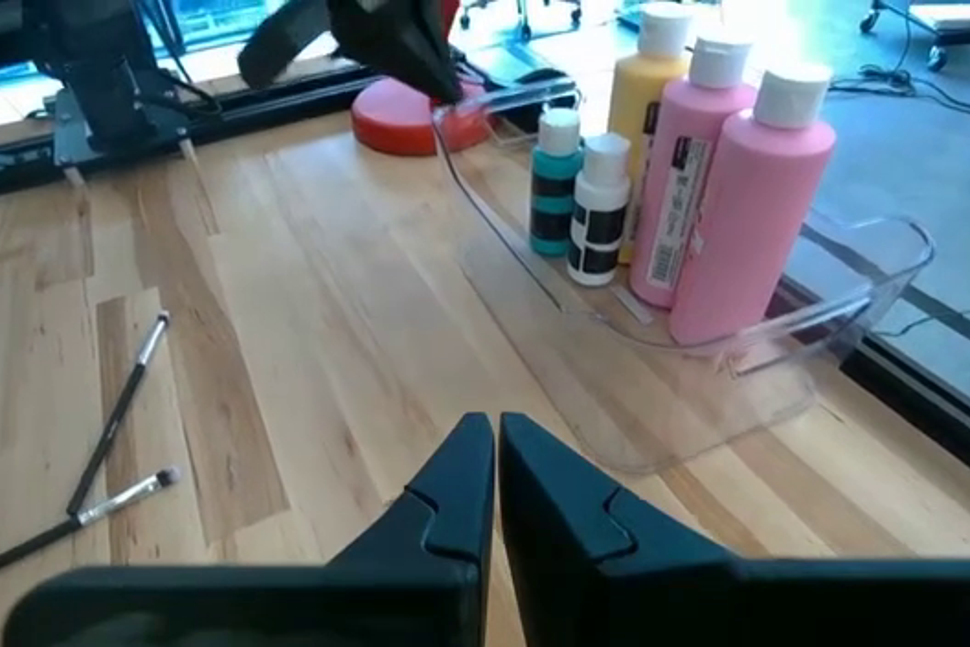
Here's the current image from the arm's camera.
how far is the small teal bottle seen at (x=557, y=157) from the tiny bottle seen at (x=603, y=181) in real life
I need it in meters.
Answer:
0.042 m
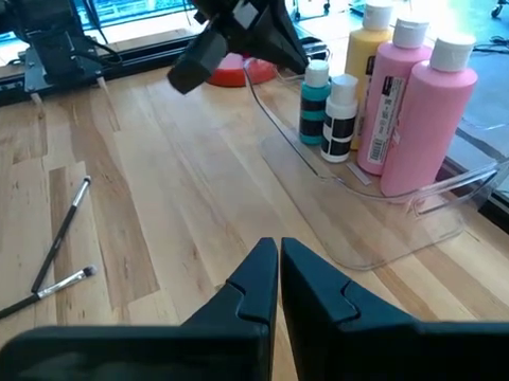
how far is the tiny bottle seen at (x=343, y=104) from the yellow-orange bottle seen at (x=371, y=35) in real life
I need it in meters.
Answer:
0.072 m
